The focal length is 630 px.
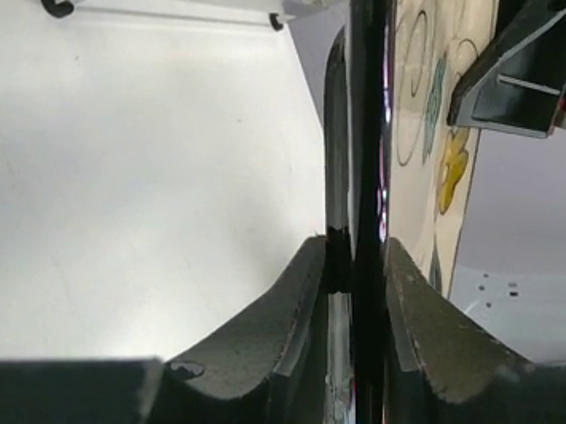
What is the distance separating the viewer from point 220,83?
62.7 cm

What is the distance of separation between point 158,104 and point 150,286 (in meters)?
0.15

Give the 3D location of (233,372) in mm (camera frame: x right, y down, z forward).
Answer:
(-5, 18, 73)

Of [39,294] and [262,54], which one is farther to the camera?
[262,54]

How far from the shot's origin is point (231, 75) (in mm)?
652

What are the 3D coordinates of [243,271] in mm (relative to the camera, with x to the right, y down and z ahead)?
(-35, 54, 584)

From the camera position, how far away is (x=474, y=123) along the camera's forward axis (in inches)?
10.42

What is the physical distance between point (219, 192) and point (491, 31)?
343 mm

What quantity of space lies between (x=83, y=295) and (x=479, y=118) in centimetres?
26.8

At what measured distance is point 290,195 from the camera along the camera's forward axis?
0.71 m

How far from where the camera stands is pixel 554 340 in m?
0.55

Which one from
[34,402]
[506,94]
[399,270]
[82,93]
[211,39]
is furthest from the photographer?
[211,39]

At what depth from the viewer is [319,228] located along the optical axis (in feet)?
2.50

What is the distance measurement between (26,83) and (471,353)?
386 millimetres

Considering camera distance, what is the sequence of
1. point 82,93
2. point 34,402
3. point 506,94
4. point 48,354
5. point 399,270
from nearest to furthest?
point 34,402
point 399,270
point 506,94
point 48,354
point 82,93

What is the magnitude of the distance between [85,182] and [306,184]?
0.37 m

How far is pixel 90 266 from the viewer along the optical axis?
41.8cm

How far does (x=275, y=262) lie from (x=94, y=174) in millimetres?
246

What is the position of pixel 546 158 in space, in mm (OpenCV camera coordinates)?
(366, -74, 832)

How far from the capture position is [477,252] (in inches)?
35.85

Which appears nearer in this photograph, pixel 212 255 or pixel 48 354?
pixel 48 354

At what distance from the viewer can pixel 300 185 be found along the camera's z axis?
2.440 ft
